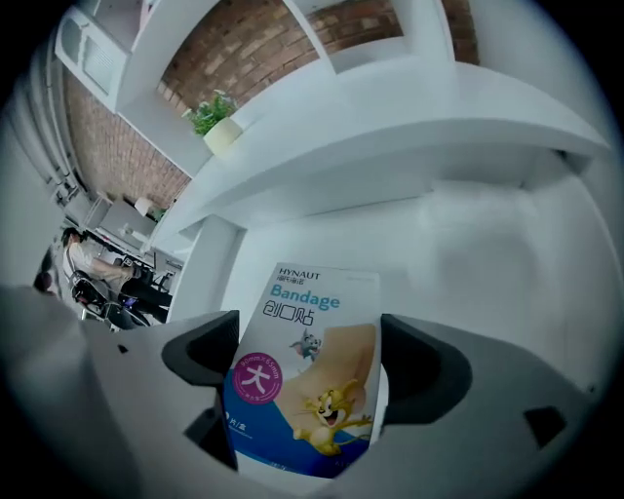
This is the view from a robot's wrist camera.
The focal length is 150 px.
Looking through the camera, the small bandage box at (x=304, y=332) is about 3.7 inches away.
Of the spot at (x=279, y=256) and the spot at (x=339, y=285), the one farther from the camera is the spot at (x=279, y=256).
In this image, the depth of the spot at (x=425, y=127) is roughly 2.0 inches.
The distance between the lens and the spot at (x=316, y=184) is 6.9 inches.
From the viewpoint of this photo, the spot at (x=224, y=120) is 13.5 inches away.
